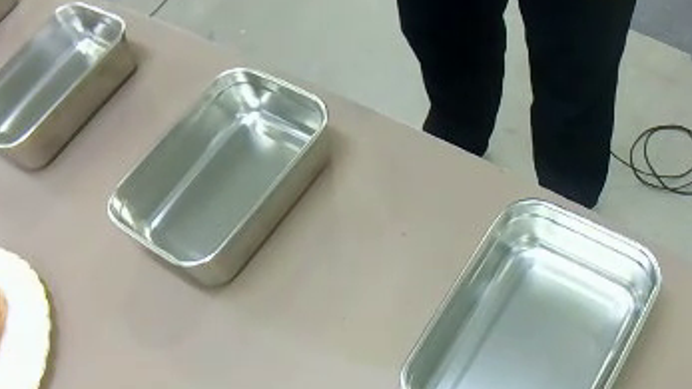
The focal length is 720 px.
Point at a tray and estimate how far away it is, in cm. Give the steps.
Location: (517, 360)
Edge pixels: (450, 293), (615, 377)
Span in pixels = sqrt((615 - 450)^2 + (377 - 293)^2) = 185 px
Physical span: about 13.2 cm
Distance = focal length * physical span / span in pixels = 720 * 13.2 / 185 = 51.4 cm
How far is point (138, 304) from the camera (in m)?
0.591
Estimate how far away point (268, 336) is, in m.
0.561
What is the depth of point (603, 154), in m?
1.333
